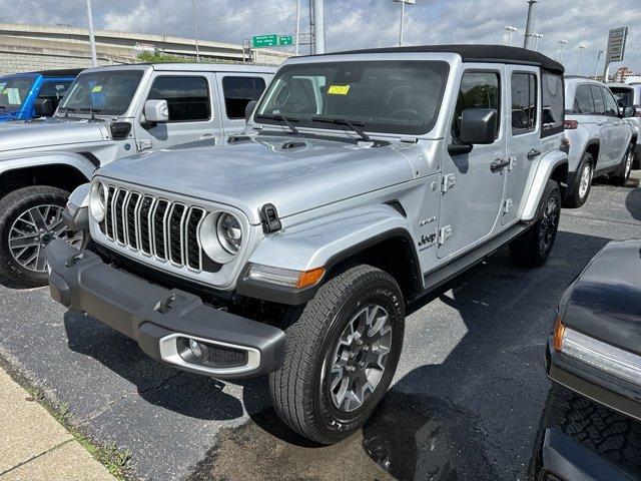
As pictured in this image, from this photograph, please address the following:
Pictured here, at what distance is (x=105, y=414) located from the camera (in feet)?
9.27

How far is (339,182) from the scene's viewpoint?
8.35ft

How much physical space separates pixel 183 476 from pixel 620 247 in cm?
227

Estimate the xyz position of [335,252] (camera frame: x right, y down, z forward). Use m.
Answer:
(0.06, 0.05, 2.19)

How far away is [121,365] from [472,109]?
2.78 m

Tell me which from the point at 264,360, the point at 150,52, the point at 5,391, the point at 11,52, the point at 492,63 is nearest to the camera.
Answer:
the point at 264,360

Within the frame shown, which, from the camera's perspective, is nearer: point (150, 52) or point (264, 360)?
point (264, 360)

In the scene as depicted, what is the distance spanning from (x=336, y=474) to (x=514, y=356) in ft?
5.65

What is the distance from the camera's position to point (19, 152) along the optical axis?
4.45 meters

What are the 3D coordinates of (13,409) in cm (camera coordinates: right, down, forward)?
(-174, 96, 284)

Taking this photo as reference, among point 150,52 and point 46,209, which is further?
point 150,52

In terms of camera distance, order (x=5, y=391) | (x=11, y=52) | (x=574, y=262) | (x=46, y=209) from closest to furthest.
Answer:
1. (x=5, y=391)
2. (x=46, y=209)
3. (x=574, y=262)
4. (x=11, y=52)

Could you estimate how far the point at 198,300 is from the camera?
89.0 inches

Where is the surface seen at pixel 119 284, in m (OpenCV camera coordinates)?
(-1.01, 0.22, 2.51)

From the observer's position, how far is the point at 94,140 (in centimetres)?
495

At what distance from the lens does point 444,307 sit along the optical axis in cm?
427

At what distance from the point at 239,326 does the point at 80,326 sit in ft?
7.51

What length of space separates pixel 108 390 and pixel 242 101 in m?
4.25

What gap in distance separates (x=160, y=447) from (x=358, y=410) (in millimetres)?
1035

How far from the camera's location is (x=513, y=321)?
4051 mm

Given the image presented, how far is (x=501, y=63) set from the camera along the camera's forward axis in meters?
3.86

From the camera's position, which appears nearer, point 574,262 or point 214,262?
point 214,262

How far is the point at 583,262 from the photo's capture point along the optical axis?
17.8 feet
